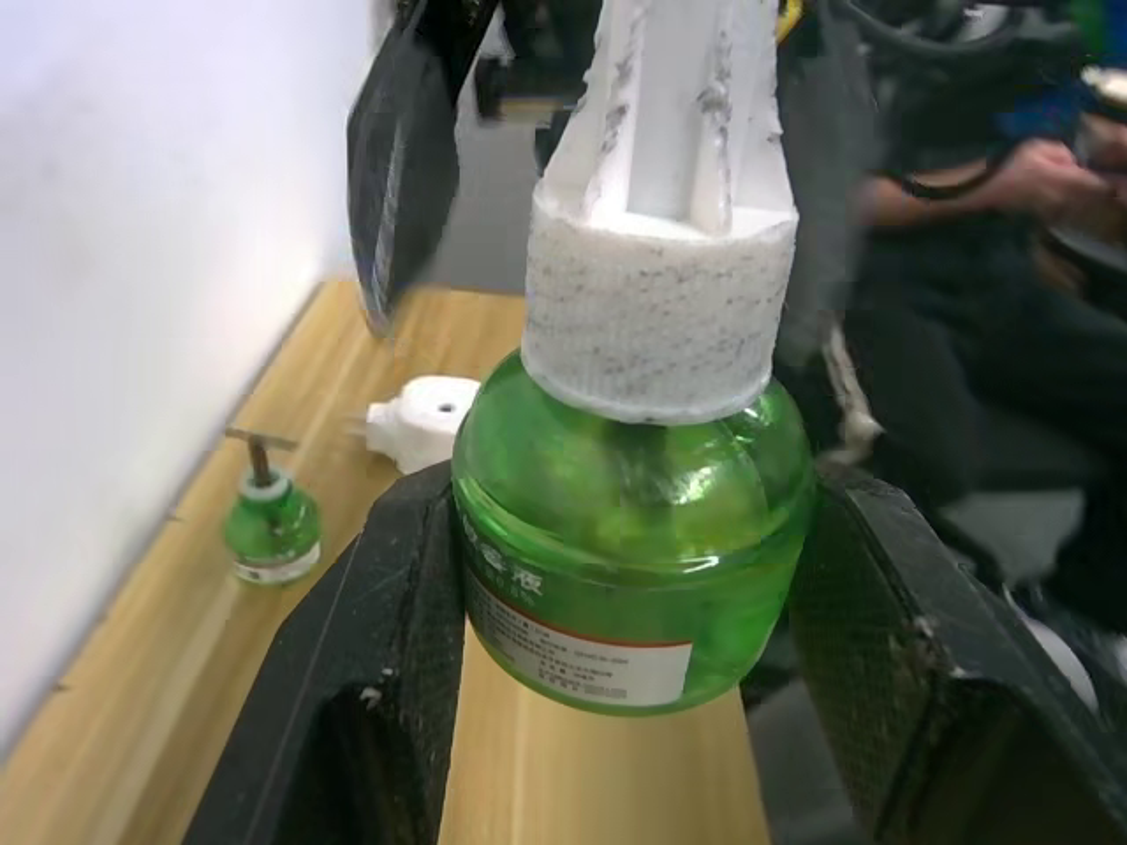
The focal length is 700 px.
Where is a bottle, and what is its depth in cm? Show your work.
Pixel: (272, 529)
Opposite edges: (233, 509), (317, 509)
Size in the image = 317 - 233 = 84 px
Actual size ≈ 3.6 cm
Distance from the camera = focal length * actual size / size in the image = 700 * 3.6 / 84 = 30.0 cm
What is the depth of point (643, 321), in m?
0.060
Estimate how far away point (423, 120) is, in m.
0.119
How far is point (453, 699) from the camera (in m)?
0.076
